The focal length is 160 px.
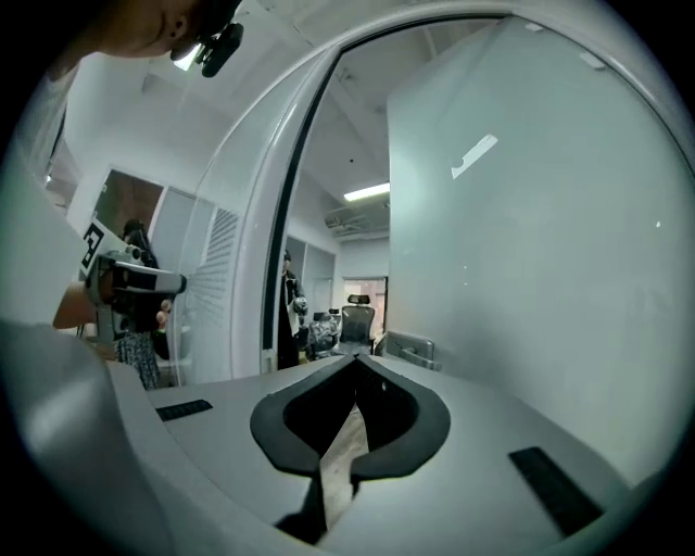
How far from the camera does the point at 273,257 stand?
305 mm
